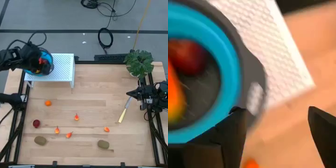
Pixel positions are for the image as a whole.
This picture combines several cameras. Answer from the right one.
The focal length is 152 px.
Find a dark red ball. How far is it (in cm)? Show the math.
Position in the image: (187, 55)
Edges: (185, 74), (186, 39)
Apparent span = √((186 - 185)² + (74 - 39)²) = 35 px
True span ≈ 4.9 cm
Depth = focal length × true span / apparent span = 152 × 4.9 / 35 = 21.3 cm
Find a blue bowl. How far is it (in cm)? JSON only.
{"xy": [229, 60], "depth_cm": 20.0}
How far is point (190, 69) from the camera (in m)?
0.214
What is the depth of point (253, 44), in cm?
26.9
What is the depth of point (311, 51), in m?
0.458
